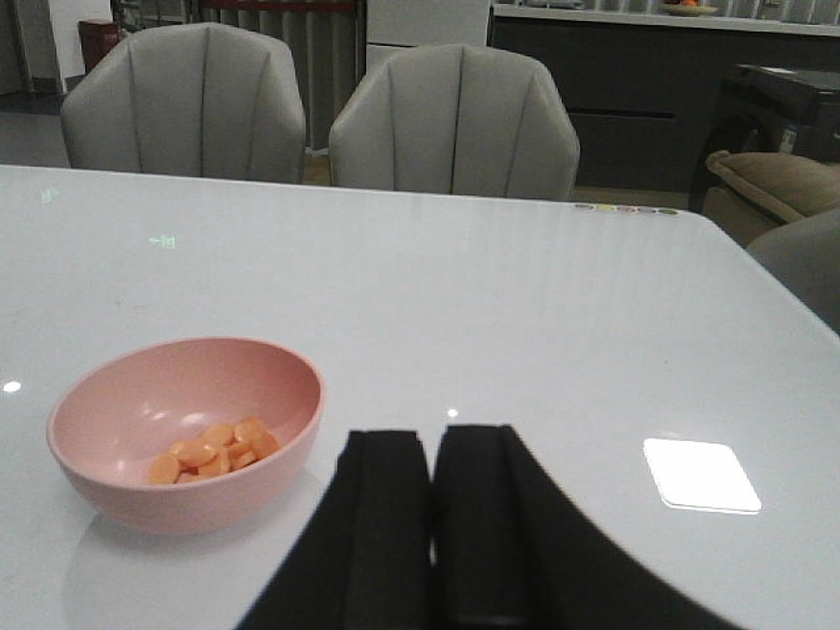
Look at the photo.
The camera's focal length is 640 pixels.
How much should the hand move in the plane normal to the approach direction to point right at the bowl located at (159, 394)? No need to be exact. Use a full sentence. In the gripper frame, pointing the fingers straight at the bowl located at (159, 394) calls for a shift of 15 cm to the left and 11 cm down.
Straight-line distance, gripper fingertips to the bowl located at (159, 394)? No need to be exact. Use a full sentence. The distance from the fingertips to the bowl is 30 cm.
